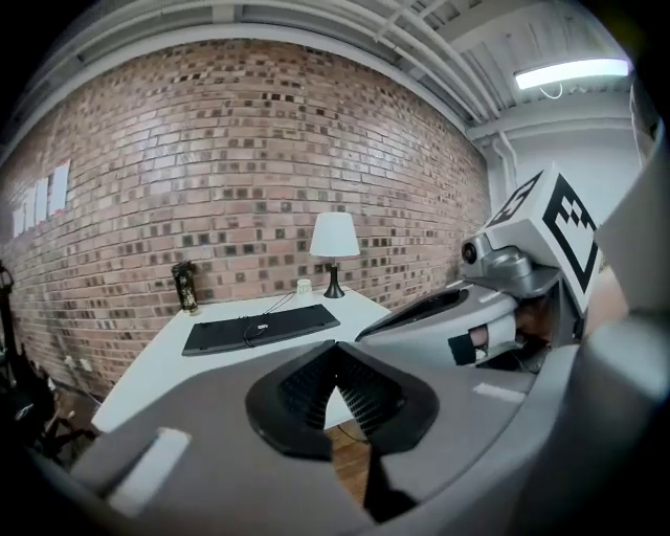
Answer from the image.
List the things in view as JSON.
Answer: ["brick wall", "white table", "table lamp", "long flat black object", "cable", "dark ornate object", "small white cup-like object", "black gripper jaws", "second gripper device", "black-and-white marker", "ceiling light", "ceiling pipes", "papers on wall"]
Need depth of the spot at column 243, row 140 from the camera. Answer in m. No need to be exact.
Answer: The depth of the spot at column 243, row 140 is 0.55 m.
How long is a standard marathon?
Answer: A standard marathon is about 42.2 kilometres long.
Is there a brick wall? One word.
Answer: Yes
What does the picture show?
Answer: A wide-angle view over a gripper's black jaws shows a white table with a lamp and a long flat black object against a brick wall, with another gripper device on the right.
